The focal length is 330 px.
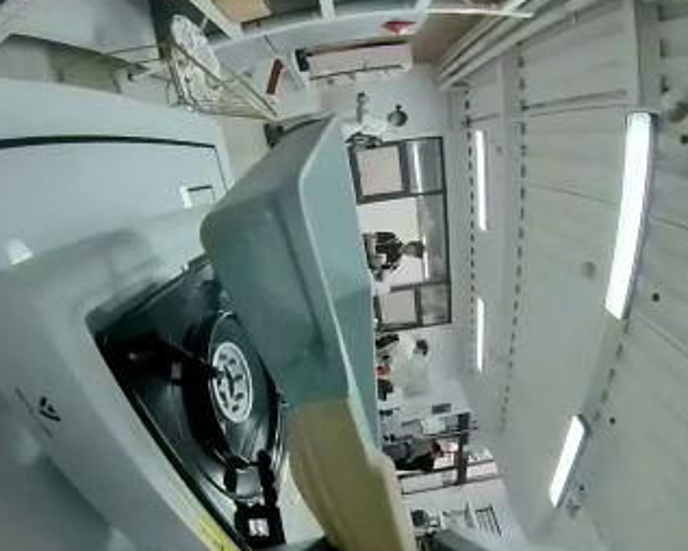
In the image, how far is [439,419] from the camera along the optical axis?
440.7cm

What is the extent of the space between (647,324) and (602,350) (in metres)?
0.424

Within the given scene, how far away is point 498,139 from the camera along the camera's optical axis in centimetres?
403.9

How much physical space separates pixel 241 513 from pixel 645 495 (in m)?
2.953

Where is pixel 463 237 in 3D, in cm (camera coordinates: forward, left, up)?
(461.4, -167.1, 59.5)

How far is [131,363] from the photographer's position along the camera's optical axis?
16.8 centimetres

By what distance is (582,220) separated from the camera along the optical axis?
254.7cm

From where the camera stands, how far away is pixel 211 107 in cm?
137.1

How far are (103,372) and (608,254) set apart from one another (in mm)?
3037

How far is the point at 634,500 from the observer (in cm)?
153.0

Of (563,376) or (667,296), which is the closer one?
(667,296)

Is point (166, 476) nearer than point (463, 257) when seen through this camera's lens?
Yes

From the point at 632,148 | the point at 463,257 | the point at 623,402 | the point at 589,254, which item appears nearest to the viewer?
the point at 632,148

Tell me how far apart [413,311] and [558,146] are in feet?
9.183

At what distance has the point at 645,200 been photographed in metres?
1.393

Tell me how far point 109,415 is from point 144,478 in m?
0.044

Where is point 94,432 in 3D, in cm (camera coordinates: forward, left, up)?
(14.1, 13.6, -7.2)

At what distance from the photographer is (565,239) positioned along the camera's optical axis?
284.6 cm

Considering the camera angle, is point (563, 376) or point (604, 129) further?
point (563, 376)

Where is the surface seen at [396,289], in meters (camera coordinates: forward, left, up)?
(4.683, -0.734, -0.185)

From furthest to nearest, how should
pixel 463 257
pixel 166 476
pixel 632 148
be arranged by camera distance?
pixel 463 257
pixel 632 148
pixel 166 476

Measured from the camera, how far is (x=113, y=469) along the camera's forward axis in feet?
0.485

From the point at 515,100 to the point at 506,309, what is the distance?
2.551m
